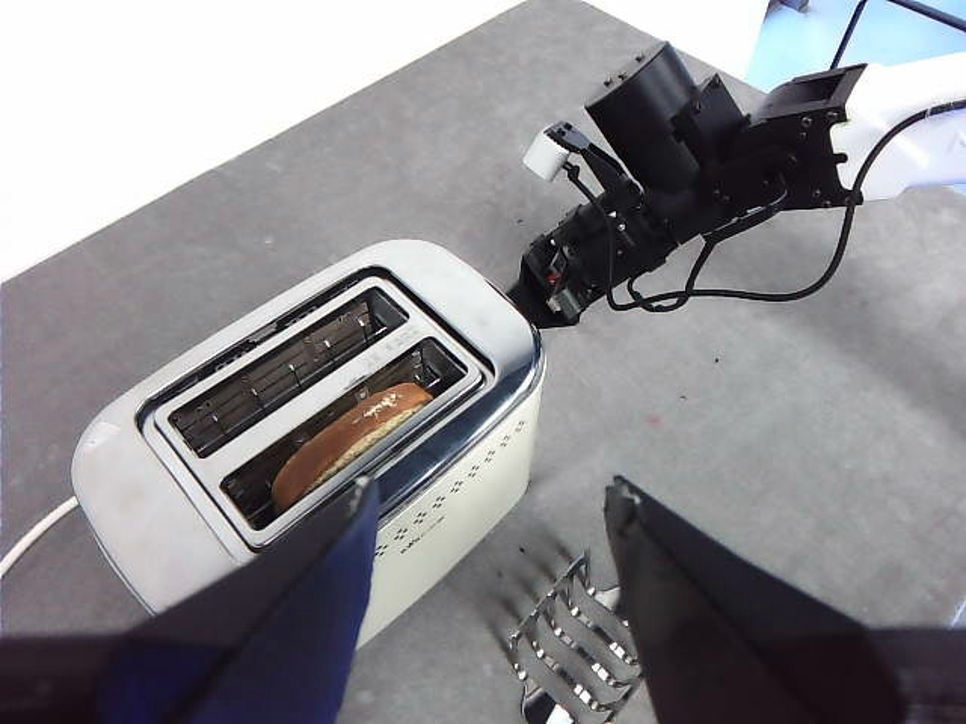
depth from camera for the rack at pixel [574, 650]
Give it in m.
~0.476 metres.

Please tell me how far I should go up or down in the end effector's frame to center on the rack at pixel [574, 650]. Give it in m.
Down 0.282 metres.

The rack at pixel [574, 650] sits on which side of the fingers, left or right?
Right.

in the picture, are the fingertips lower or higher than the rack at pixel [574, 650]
Higher.

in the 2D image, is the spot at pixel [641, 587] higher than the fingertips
No.

